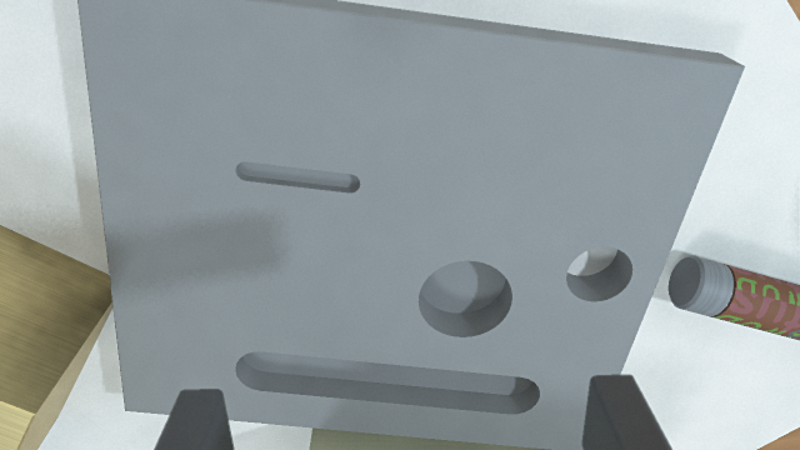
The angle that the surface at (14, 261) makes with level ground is 90 deg.
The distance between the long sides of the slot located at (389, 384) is 0.02 metres.
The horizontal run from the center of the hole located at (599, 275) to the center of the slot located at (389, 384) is 0.08 metres.
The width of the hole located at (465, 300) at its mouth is 0.03 metres.
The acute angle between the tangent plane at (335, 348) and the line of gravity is 90 deg.
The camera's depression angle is 61 deg.
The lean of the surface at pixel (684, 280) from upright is 0 deg.
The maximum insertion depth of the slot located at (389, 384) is 0.01 metres.
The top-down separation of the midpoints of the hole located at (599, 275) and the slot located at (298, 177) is 0.10 metres.
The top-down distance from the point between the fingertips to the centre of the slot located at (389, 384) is 0.08 metres.
